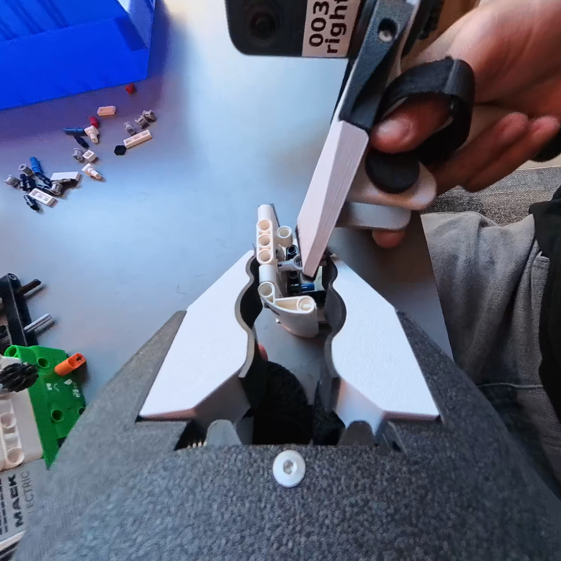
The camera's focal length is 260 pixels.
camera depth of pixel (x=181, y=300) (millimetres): 179
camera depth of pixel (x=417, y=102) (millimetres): 110
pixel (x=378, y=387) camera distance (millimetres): 67
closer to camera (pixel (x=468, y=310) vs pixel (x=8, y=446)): pixel (x=8, y=446)
